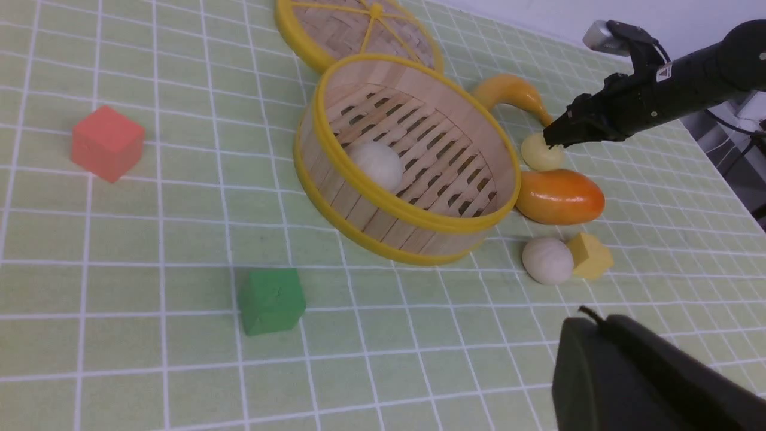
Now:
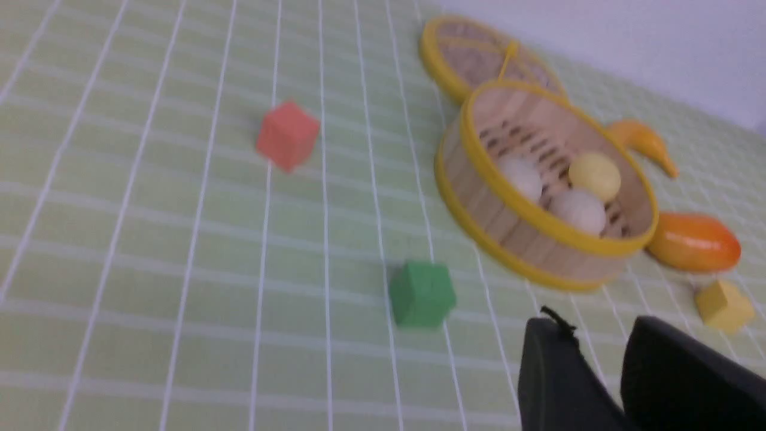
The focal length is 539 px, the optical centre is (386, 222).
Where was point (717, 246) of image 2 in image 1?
[581, 201]
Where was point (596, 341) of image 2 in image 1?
[460, 311]
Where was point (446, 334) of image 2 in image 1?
[302, 332]
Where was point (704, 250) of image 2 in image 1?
[566, 205]
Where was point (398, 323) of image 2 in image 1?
[247, 332]
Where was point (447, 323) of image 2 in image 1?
[304, 320]
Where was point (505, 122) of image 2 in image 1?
[370, 94]
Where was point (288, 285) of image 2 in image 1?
[116, 313]
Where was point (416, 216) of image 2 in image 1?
[270, 209]
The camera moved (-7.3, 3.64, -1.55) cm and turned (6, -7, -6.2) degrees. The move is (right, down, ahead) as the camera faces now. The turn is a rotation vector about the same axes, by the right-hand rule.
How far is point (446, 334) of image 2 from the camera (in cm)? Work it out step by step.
Match in image 1: (302, 332)
Lens distortion: small
Corrected for the turn = (302, 332) rotated by (-6, 7, 6.2) degrees = (353, 384)
Shift in x = 353 − 446 = -93 px
Pixels from centre = 353 − 386 = -33 px
Depth = (focal length × move right − pixels from centre × move ahead) / shift = (539 × (-7.3) − (-33) × (-1.55)) / (-93) = (-3934.7 − 51.15) / (-93) = -3985.85 / (-93) = 42.9 cm
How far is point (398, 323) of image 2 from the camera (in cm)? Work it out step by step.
Match in image 1: (247, 332)
Lens distortion: small
Corrected for the turn = (247, 332) rotated by (-6, 7, 6.2) degrees = (299, 376)
Shift in x = 299 − 398 = -99 px
Pixels from centre = 299 − 386 = -87 px
Depth = (focal length × move right − pixels from centre × move ahead) / shift = (539 × (-7.3) − (-87) × (-1.55)) / (-99) = (-3934.7 − 134.85) / (-99) = -4069.55 / (-99) = 41.1 cm
